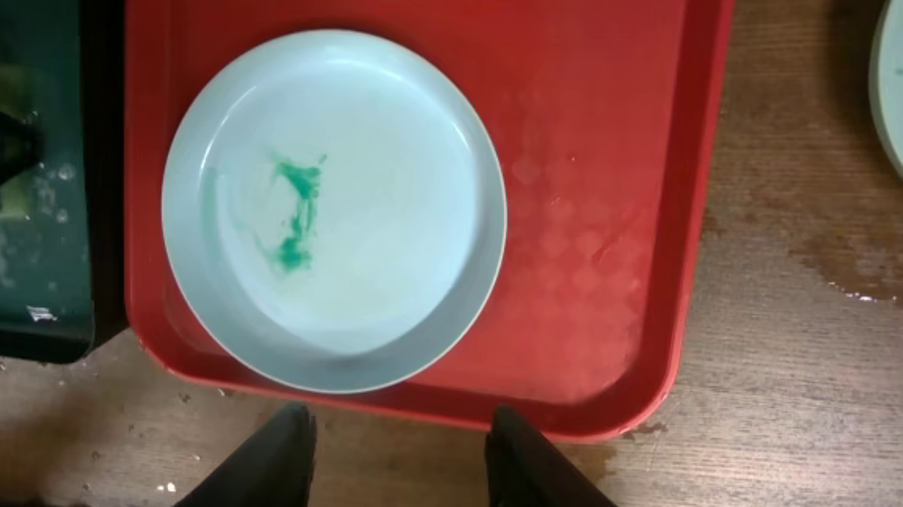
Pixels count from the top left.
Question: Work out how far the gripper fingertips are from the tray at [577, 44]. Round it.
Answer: The straight-line distance between the gripper tips and the tray at [577, 44] is 22 centimetres.

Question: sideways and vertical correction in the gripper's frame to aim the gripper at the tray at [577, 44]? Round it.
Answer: To line the gripper up with the tray at [577, 44] in its own frame, it should move 9 centimetres to the right and 6 centimetres up.

